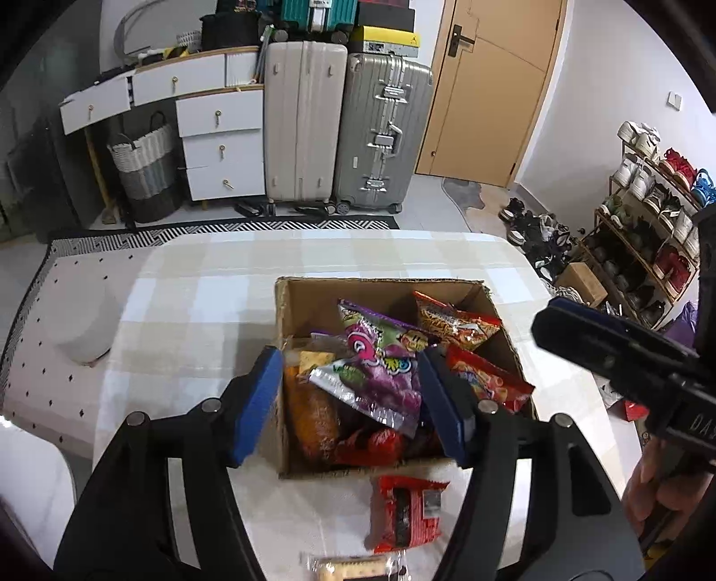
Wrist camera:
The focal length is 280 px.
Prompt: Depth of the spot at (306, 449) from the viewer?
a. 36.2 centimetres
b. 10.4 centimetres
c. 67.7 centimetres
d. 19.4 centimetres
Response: d. 19.4 centimetres

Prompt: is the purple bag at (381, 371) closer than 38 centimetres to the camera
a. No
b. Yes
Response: b. Yes

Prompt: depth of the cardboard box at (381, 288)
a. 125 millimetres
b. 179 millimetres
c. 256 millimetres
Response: c. 256 millimetres

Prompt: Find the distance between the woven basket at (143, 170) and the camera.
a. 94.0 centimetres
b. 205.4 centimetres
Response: a. 94.0 centimetres

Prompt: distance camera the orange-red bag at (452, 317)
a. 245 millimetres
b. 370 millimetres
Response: a. 245 millimetres

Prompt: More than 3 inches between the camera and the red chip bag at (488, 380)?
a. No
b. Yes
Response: b. Yes

